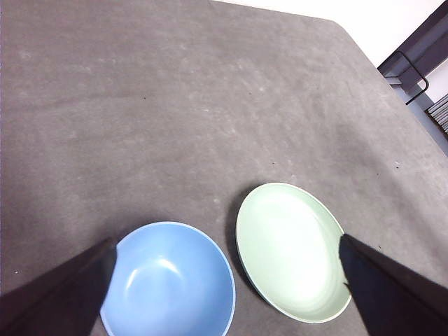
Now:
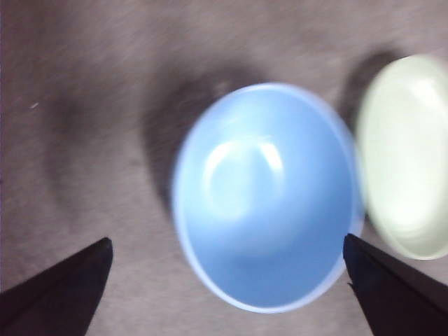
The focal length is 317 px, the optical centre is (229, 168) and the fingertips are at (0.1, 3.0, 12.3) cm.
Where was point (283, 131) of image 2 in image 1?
[178, 250]
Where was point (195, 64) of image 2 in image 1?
[118, 224]
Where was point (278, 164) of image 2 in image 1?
[179, 275]
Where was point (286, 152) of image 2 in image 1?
[183, 266]
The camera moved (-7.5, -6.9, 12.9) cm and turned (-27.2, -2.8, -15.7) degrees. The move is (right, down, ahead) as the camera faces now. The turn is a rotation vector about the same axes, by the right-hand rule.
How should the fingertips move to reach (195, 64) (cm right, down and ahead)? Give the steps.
In image 1: (118, 224)
Lens distortion: small
Corrected for the turn = (118, 224) rotated by (27.2, 2.8, 15.7) degrees = (140, 40)
Parallax in x = 140 - 195 = -55 px
Pixels from centre = 140 - 229 = -89 px
Depth = (focal length × move right - pixels from centre × move ahead) / parallax = (317 × (-7.5) - (-89) × 12.9) / (-55) = (-2377.5 - (-1148.1)) / (-55) = -1229.4 / (-55) = 22.4 cm
Right of the camera = (x - centre x) × depth / focal length = (195 - 229) × 22.4 / 317 = -2.4 cm
Down from the camera = (y - centre y) × depth / focal length = (64 - 168) × 22.4 / 317 = -7.3 cm
From the fingertips = (right, down, depth) - fingertips = (-2.4, -7.3, 22.4) - (0.1, 3.0, 12.3) = (-2.5, -10.3, 10.1) cm
Between the fingers? no
